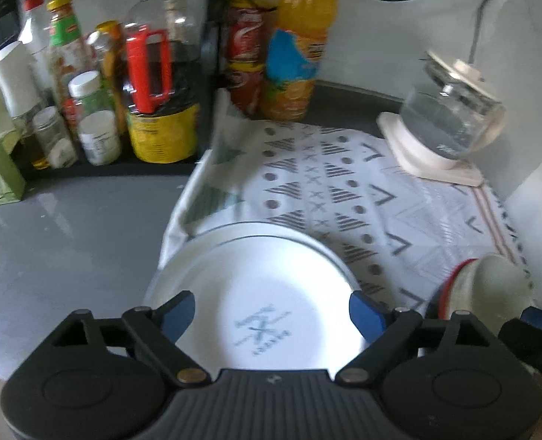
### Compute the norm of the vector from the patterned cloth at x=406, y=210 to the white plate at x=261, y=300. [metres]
about 0.265m

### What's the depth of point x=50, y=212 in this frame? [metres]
about 0.305m

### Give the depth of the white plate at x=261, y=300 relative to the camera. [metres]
about 0.281m

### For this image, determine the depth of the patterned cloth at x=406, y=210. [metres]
about 0.393m

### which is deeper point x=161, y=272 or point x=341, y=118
point x=341, y=118

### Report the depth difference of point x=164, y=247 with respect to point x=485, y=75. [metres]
about -0.136m

